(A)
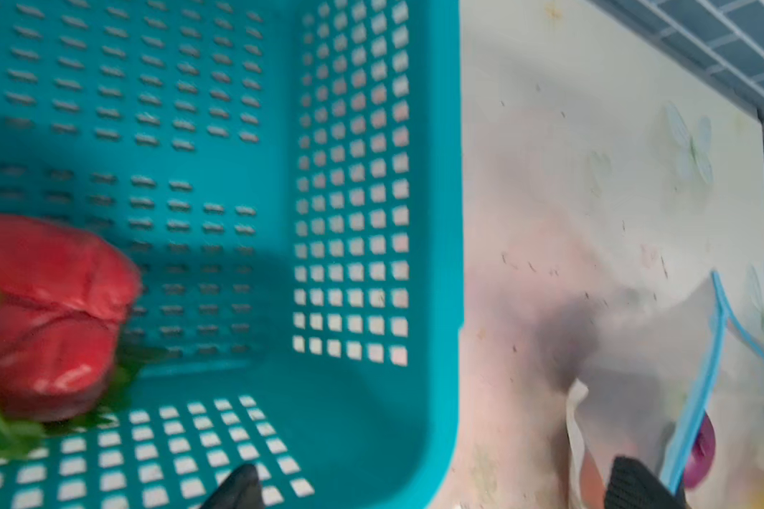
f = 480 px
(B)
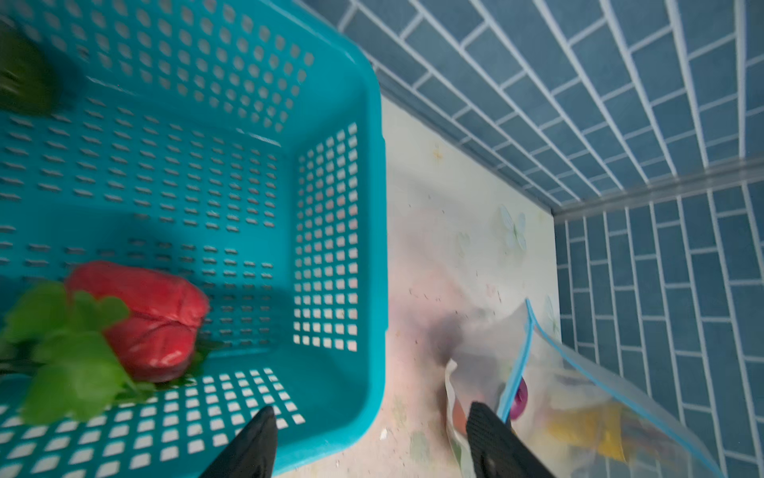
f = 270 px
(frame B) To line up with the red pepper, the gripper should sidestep left.
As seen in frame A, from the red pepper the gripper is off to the right.
